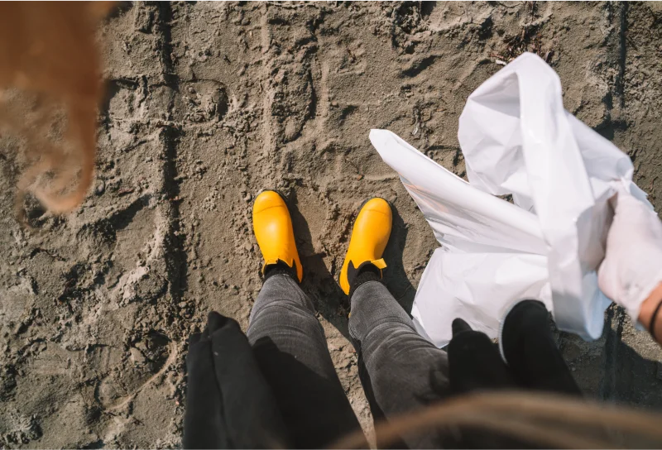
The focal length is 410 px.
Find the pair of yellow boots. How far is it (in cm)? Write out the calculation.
Position in the image: (285, 235)
Edges: (253, 228), (387, 241)
Size in pixels = sqrt((387 - 253)^2 + (241 - 228)^2) = 135 px
True size ≈ 35.0 cm
Depth = focal length * true size / size in pixels = 410 * 35.0 / 135 = 106.3 cm
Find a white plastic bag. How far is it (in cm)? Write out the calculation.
Position in the image: (524, 229)
Edges: (494, 336), (534, 55)
Size in pixels = sqrt((534 - 494)^2 + (336 - 55)^2) = 284 px
True size ≈ 53.0 cm
Depth = focal length * true size / size in pixels = 410 * 53.0 / 284 = 76.5 cm
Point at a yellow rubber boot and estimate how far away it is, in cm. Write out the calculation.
Position in the image: (367, 240)
Edges: (345, 293), (384, 199)
Size in pixels = sqrt((384 - 345)^2 + (293 - 199)^2) = 102 px
True size ≈ 26.4 cm
Depth = focal length * true size / size in pixels = 410 * 26.4 / 102 = 106.1 cm
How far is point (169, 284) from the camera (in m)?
1.079
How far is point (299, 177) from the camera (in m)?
1.099
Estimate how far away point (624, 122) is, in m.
1.073
